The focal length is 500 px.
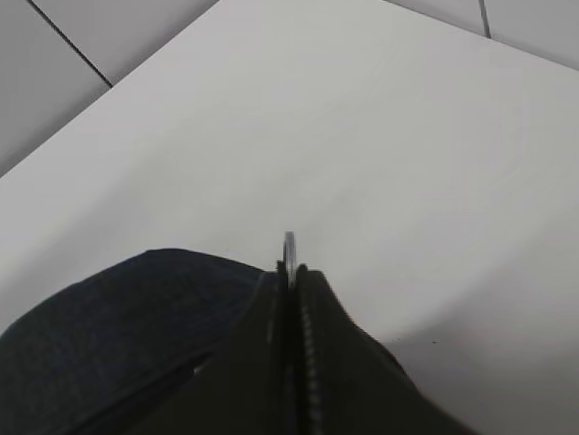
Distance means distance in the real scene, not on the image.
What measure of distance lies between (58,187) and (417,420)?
0.592m

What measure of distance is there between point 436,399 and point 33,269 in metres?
0.414

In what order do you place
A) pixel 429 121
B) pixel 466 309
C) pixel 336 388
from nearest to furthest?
pixel 336 388, pixel 466 309, pixel 429 121

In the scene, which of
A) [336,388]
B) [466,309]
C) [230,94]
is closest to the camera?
[336,388]

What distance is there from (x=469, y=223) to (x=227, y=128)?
0.268m

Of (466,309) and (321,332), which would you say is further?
(466,309)

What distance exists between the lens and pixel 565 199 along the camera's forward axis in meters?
0.294

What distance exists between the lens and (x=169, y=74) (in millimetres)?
619

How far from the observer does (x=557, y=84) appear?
342 millimetres

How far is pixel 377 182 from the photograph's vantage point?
14.42 inches

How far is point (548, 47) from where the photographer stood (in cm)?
35.5

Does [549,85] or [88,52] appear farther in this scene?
[88,52]

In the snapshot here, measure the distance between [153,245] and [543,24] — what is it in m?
0.352

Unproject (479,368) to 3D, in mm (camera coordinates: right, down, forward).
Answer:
(99, 78, 264)

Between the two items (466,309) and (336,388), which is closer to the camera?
(336,388)

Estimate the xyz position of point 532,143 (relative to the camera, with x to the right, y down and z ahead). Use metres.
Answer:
(0.159, -0.049, 0.325)

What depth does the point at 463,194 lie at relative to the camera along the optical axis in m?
0.327

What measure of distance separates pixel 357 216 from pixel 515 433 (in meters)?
0.165

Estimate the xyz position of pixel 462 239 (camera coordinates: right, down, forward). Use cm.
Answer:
(10.7, 1.4, 30.9)

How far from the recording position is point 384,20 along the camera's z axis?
0.476m

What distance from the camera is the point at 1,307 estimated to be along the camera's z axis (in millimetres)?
497

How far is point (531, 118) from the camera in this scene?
0.336 m

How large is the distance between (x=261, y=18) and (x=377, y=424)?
595 mm
